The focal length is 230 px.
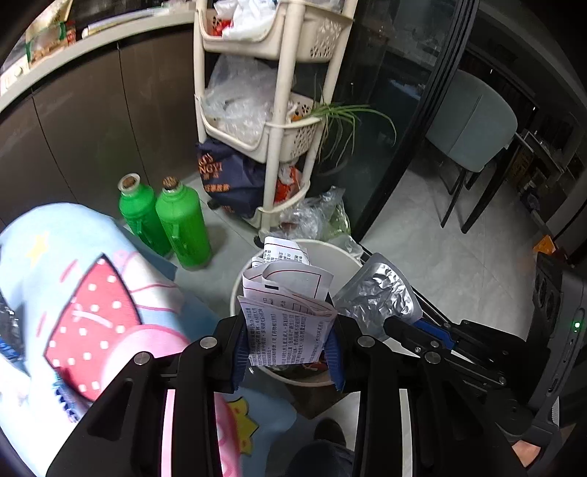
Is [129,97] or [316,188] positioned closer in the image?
[129,97]

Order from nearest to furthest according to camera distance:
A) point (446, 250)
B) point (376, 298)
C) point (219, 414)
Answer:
1. point (219, 414)
2. point (376, 298)
3. point (446, 250)

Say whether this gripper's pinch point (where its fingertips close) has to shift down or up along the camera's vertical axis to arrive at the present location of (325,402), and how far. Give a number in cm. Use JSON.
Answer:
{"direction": "down", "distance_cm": 30.9}

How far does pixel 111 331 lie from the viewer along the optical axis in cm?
12.5

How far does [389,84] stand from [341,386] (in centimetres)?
62.0

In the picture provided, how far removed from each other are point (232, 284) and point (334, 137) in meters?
0.596

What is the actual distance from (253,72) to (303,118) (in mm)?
208

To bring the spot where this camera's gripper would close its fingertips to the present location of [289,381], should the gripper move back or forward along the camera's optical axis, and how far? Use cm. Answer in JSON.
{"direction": "forward", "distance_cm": 8.4}

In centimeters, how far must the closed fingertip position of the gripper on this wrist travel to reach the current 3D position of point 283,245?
3.6

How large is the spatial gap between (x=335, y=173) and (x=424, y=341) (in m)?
0.688

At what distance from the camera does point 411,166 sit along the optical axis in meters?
1.446

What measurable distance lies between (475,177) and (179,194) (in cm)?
225.0

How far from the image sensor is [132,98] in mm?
486

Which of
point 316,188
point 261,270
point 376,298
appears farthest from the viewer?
point 316,188

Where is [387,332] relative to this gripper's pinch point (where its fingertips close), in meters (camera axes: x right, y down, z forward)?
(0.081, 0.035, 0.029)

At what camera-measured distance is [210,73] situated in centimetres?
51.8

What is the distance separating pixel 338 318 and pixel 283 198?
0.714 metres

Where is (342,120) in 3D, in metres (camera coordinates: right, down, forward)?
(0.152, -0.347, 0.540)

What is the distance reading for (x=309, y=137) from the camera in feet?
1.873

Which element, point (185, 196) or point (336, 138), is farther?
point (336, 138)

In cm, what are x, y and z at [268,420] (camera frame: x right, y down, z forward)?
(-1.9, 16.9, 17.0)

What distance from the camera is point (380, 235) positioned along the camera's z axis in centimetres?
100.5

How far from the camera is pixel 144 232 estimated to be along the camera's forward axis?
1.961 ft

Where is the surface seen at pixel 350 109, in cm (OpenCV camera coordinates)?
(15.4, -33.6, 46.5)

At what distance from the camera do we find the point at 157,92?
1.806ft

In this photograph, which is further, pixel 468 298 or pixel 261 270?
pixel 468 298

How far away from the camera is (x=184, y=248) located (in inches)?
25.43
